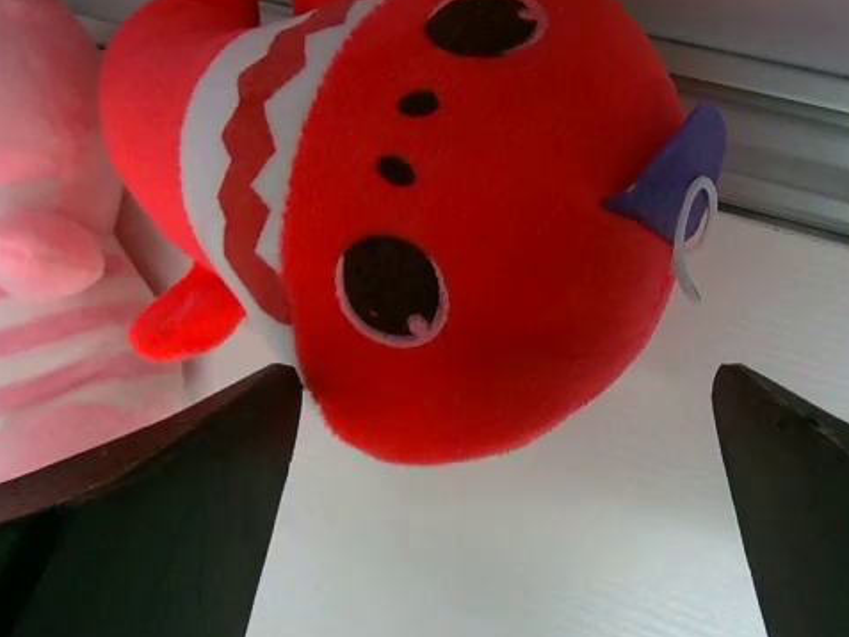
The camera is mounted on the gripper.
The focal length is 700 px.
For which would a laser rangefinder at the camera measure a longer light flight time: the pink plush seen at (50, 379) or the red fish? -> the pink plush
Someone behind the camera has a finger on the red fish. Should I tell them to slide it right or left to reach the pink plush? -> left
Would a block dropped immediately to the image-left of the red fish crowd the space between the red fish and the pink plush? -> yes
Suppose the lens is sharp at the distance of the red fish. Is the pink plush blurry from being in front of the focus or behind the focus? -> behind the focus
